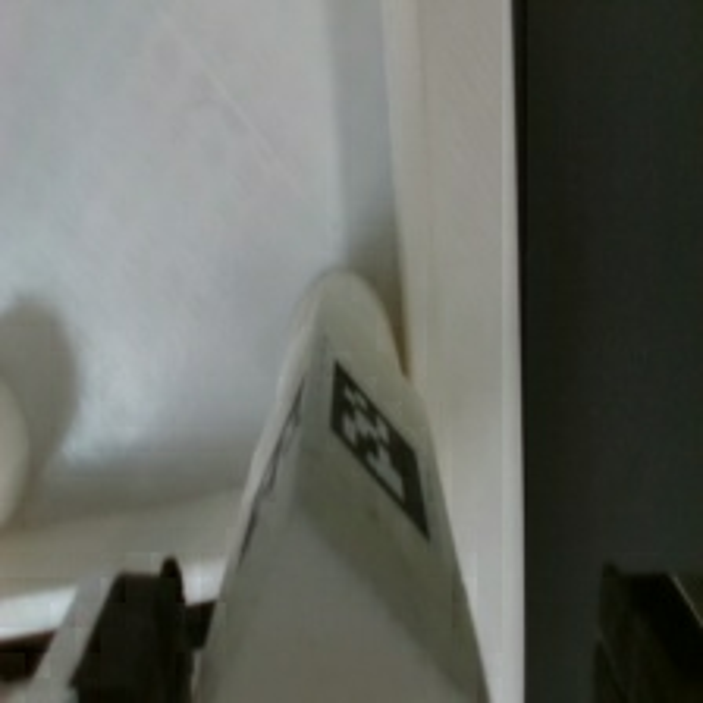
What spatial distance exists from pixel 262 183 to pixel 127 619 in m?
0.09

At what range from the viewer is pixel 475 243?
123 millimetres

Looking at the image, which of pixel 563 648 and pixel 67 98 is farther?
pixel 563 648

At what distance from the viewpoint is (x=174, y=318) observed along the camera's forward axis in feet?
0.50

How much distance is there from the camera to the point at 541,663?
175 mm

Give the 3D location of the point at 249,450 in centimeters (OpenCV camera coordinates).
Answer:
(-3.4, 1.9, 15.9)

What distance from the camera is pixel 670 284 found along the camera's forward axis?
0.15 metres

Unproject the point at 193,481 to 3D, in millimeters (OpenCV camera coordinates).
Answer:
(-53, 25, 160)

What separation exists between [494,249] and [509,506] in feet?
0.13

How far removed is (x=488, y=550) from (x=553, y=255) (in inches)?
2.15

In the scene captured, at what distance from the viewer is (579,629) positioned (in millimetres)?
173

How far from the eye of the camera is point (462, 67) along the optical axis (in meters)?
0.12

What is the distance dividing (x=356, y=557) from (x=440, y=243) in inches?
2.76

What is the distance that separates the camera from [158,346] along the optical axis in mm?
153

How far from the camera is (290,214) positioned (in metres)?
0.15

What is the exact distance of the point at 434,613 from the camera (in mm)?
69

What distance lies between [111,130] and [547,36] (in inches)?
4.94

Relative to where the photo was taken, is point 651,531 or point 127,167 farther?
point 651,531

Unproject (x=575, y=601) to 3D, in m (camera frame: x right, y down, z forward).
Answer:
(0.075, 0.049, 0.171)

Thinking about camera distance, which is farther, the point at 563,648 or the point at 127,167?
the point at 563,648

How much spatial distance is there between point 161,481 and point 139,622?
0.09 m
